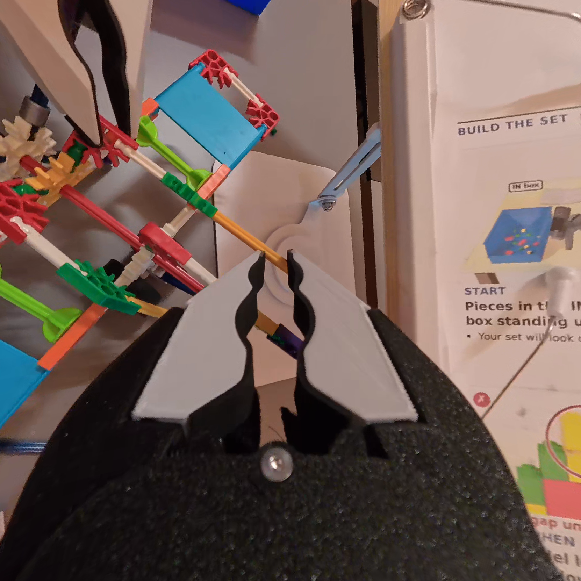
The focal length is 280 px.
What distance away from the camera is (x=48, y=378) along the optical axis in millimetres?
184

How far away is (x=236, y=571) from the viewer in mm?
40

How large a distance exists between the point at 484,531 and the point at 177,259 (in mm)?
136

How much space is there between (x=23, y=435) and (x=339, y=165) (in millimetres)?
375

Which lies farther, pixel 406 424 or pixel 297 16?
pixel 297 16

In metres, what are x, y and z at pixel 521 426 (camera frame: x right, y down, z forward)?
(0.100, 0.059, 0.129)

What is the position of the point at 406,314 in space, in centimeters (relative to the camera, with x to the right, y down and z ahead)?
(5.0, 1.0, 12.6)

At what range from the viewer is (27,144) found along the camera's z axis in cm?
11.8

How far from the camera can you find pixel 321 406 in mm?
72

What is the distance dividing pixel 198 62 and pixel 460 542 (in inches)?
9.36

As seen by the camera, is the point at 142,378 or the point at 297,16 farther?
the point at 297,16

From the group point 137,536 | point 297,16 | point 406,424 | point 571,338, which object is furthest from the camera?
point 297,16

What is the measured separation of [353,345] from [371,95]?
41.8cm

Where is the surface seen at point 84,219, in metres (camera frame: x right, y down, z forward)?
(-0.150, -0.052, 0.198)

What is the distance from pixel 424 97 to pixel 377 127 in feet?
0.187

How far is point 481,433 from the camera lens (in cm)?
6.3

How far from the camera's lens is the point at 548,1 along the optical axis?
0.429 ft

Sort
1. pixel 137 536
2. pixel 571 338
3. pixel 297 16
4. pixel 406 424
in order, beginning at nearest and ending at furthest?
pixel 137 536
pixel 406 424
pixel 571 338
pixel 297 16

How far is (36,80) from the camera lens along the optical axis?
0.101 meters

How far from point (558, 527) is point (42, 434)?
28.0 cm

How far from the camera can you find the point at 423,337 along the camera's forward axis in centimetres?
11.8

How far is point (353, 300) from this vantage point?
0.100 m
